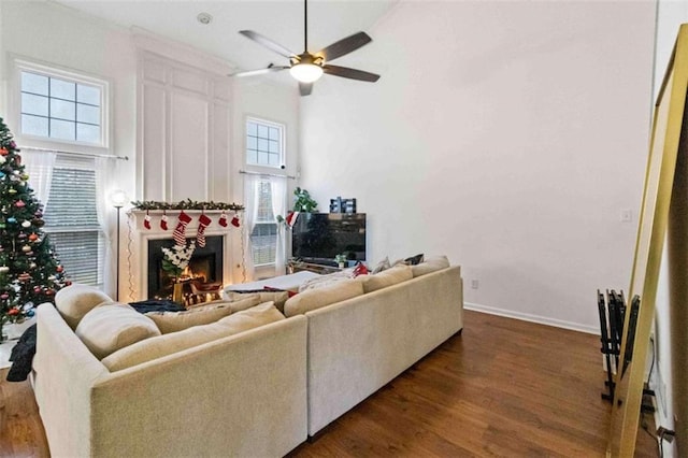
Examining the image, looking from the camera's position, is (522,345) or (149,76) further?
(149,76)

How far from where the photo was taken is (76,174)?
4.23 m

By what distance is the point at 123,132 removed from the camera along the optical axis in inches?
181

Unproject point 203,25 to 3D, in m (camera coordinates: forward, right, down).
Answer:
(4.77, -2.08, -3.02)

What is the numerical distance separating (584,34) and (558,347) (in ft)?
11.5

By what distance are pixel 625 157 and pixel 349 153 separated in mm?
3946

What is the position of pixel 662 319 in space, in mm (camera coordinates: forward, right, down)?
(2035, 2021, 576)

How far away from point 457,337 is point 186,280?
401cm

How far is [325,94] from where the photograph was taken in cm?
642

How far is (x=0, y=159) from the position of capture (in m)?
3.21

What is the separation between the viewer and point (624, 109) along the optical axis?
11.4 feet

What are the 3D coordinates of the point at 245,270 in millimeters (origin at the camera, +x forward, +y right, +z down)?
(5984, -1834, 772)

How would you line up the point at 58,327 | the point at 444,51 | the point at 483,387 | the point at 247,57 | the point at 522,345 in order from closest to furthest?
1. the point at 58,327
2. the point at 483,387
3. the point at 522,345
4. the point at 444,51
5. the point at 247,57

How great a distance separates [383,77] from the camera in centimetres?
546

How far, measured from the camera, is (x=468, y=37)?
452 centimetres

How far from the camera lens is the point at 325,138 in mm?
6500

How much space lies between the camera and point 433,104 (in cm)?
488

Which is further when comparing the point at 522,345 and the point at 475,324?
the point at 475,324

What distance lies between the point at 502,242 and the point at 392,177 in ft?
6.58

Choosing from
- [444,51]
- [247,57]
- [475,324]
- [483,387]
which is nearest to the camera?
[483,387]

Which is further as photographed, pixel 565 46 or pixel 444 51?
pixel 444 51

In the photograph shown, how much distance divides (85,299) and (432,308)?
265 centimetres

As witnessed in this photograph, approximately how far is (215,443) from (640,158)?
454 centimetres
